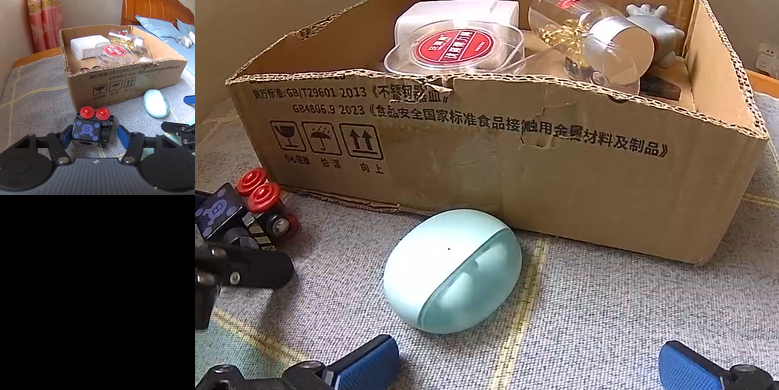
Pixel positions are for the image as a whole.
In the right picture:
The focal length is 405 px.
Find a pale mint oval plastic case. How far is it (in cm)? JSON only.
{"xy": [452, 270], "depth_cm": 14.5}
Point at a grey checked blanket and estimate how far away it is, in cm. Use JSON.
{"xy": [652, 311], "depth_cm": 16.4}
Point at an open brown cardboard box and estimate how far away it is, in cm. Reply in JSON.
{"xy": [544, 170], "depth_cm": 15.3}
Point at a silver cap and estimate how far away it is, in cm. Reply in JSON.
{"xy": [598, 34], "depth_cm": 20.4}
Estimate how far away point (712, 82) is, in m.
0.199
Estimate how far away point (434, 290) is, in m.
0.142
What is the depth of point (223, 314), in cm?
15.3
